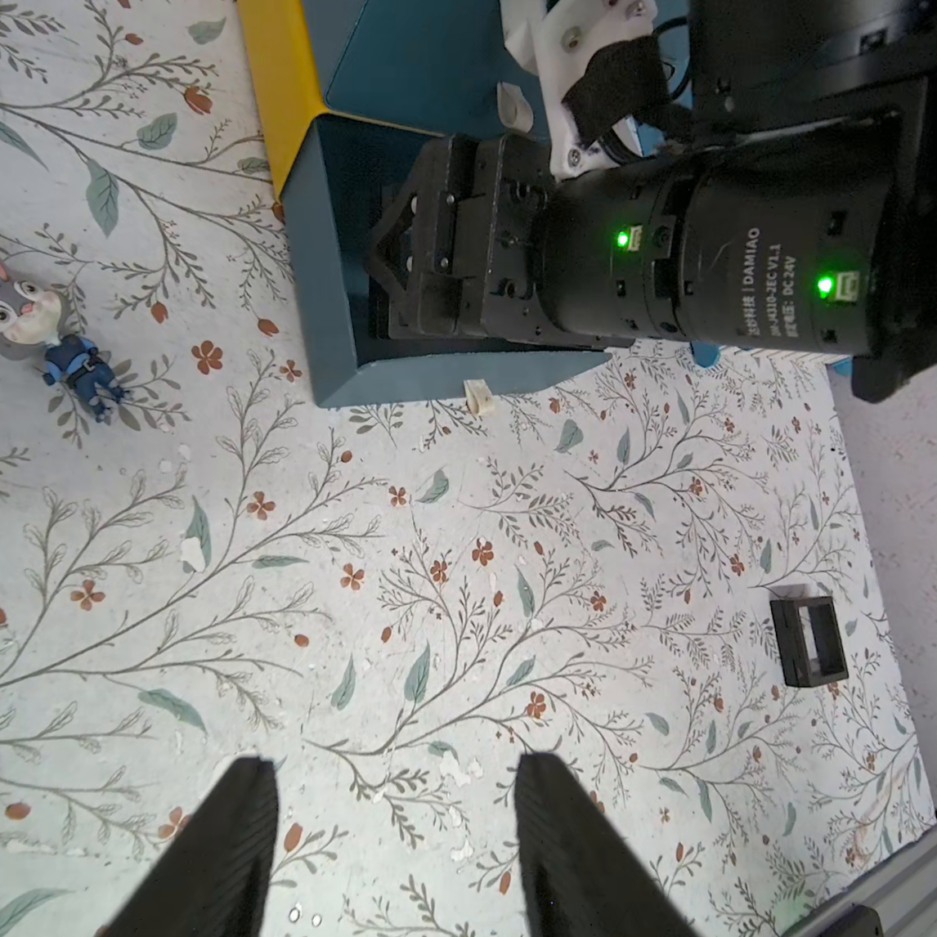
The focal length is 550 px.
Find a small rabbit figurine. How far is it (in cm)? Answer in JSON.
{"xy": [20, 308], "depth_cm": 22.5}
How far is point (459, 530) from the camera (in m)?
0.345
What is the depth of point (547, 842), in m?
0.076
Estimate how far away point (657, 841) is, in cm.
37.8
